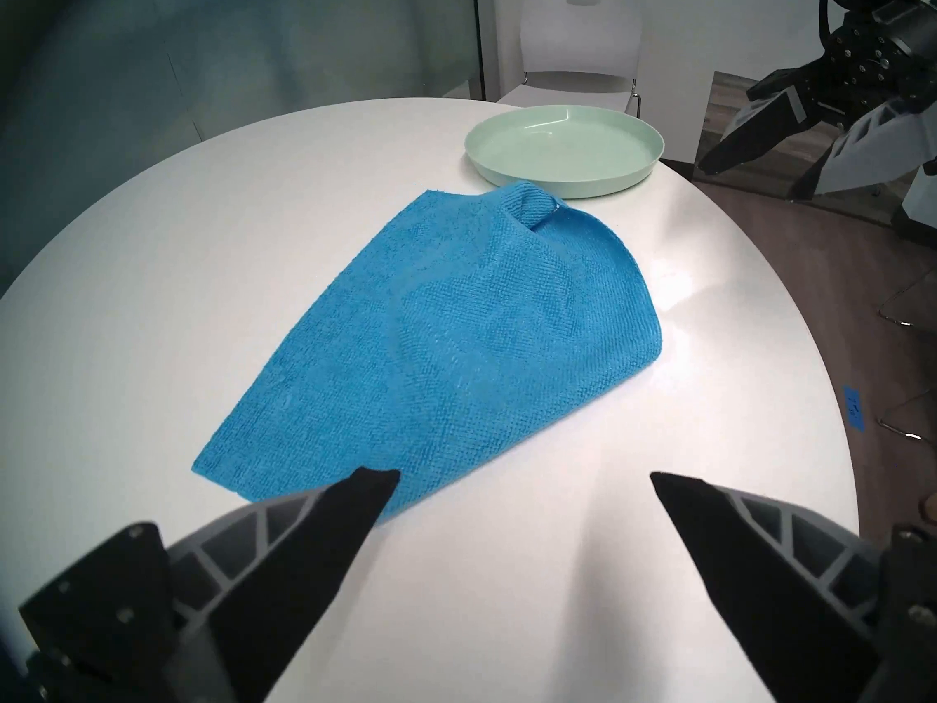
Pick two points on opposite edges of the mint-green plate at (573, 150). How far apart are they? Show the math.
True size ≈ 18.1 cm
Opposite edges: (466, 151), (662, 151)
Size in pixels = 662 − 466 = 196 px
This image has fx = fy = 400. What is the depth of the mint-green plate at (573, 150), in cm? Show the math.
Depth = focal length × true size ÷ size in pixels = 400 × 18.1 ÷ 196 = 36.9 cm
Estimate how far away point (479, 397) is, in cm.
19.8
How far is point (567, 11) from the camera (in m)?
1.284
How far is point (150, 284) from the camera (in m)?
0.284
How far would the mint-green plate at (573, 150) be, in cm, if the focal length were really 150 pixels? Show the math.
Depth = focal length × true size ÷ size in pixels = 150 × 18.1 ÷ 196 = 13.9 cm
